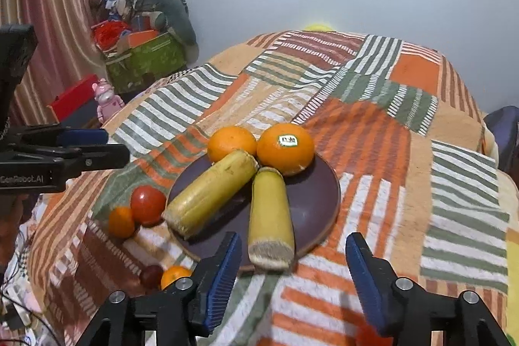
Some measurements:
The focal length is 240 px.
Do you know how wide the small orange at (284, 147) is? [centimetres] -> 6.4 centimetres.
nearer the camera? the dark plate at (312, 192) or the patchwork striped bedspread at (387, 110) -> The dark plate.
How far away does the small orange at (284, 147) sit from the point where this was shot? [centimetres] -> 25.1 centimetres.
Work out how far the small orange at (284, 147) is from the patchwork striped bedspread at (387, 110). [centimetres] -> 23.4 centimetres.
